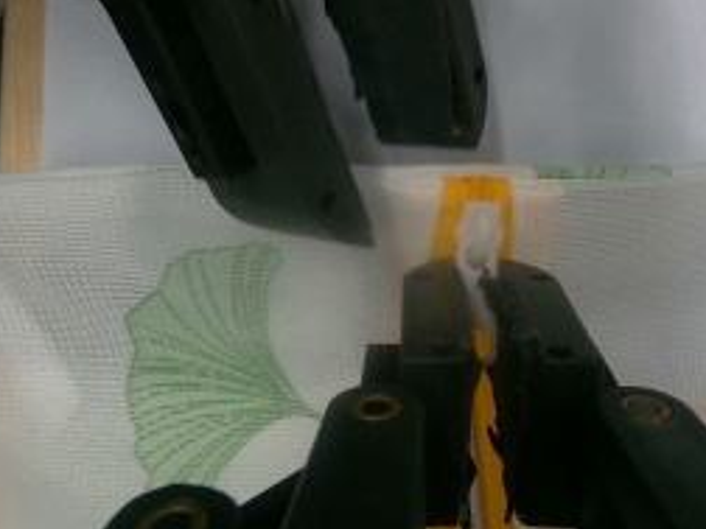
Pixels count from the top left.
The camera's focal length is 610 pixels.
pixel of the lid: can't see any lid
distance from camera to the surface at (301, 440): 0.121 m
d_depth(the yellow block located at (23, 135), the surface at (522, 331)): not found
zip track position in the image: (472, 194)
